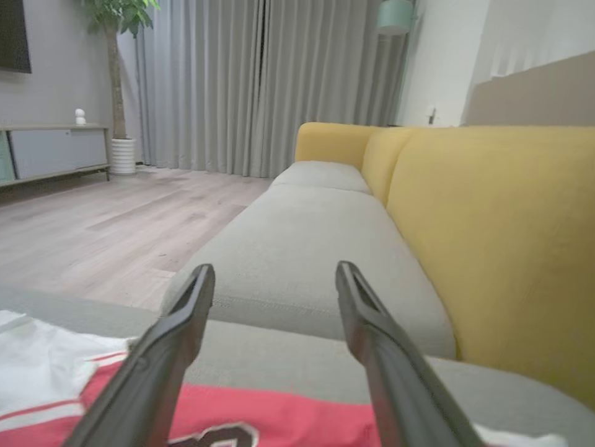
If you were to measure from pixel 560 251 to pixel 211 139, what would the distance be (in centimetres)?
359.7

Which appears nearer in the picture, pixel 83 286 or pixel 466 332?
pixel 466 332

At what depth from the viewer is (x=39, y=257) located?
48.92 inches

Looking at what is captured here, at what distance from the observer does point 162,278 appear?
47.60 inches

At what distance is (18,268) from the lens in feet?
3.748

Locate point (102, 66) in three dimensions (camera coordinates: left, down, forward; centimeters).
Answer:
(189.8, -153.8, 290.5)

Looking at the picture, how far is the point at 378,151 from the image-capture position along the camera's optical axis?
1.932m

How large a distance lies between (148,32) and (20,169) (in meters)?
2.255

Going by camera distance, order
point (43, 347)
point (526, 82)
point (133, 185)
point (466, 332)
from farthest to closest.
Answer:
point (133, 185) > point (526, 82) > point (466, 332) > point (43, 347)

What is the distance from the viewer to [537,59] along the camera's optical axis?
4.813 ft

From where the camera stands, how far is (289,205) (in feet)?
3.566

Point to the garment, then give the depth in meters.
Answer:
(29,372), 0.247 meters

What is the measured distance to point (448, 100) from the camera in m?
1.808

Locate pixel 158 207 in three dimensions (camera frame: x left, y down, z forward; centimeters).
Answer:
(99.2, -11.4, 211.5)

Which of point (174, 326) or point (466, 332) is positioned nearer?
point (174, 326)

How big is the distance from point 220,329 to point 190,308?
34.3 cm

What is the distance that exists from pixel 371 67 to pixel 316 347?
3397mm

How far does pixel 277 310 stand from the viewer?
1.789ft
